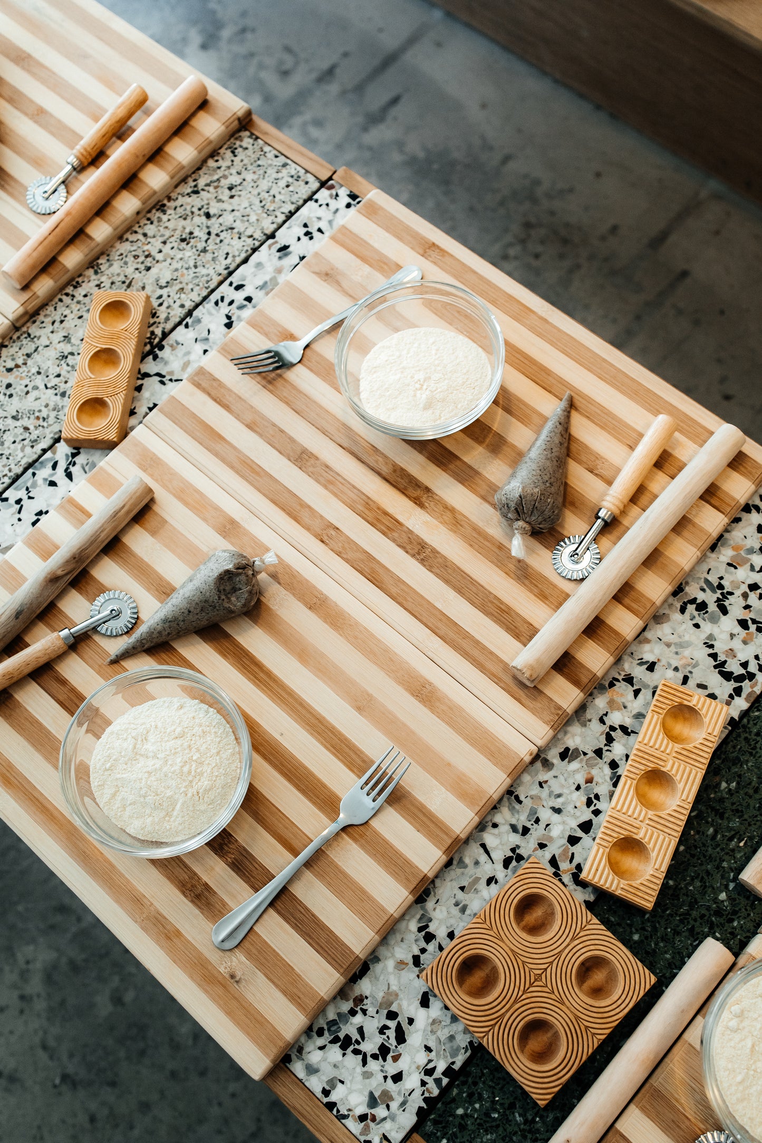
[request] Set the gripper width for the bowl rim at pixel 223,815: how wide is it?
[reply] Probably around 13.2 cm.
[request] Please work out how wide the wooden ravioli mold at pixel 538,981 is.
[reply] Roughly 12.0 cm.
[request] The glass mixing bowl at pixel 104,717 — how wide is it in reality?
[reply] Just about 13.3 cm.
